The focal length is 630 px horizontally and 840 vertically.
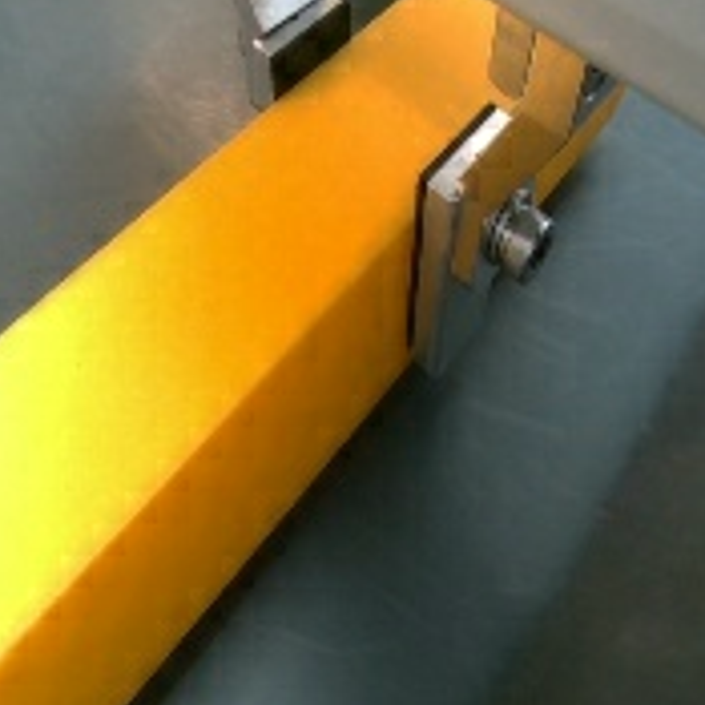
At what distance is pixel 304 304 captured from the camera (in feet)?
0.339

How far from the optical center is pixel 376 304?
4.53 inches

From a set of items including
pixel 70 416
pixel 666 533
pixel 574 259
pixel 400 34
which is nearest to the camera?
pixel 70 416

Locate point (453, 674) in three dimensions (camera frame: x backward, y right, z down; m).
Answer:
(-0.125, 0.020, 0.049)

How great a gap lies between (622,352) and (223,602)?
0.108 m

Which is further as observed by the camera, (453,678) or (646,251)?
(646,251)

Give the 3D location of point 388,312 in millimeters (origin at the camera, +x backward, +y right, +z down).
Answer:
(-120, 7, -6)

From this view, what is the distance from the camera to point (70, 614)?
8.4 cm

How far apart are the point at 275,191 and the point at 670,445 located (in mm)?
91

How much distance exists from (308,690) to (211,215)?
71 mm

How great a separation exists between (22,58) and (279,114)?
0.126 m

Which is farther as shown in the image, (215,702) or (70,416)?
(215,702)

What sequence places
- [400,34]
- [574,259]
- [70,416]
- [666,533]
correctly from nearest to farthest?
[70,416]
[666,533]
[400,34]
[574,259]

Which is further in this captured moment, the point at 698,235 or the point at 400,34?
the point at 698,235

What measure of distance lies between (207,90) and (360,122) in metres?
0.093

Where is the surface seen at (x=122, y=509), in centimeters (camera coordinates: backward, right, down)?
(-8.6, -3.2, 1.6)

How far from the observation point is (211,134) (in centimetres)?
19.1

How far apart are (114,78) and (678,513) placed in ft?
0.600

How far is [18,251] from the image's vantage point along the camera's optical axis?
168 mm

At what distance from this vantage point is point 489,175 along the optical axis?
10.9cm

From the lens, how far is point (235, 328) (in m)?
0.101

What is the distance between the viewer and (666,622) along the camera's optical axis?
0.105 meters

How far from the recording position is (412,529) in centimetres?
13.8
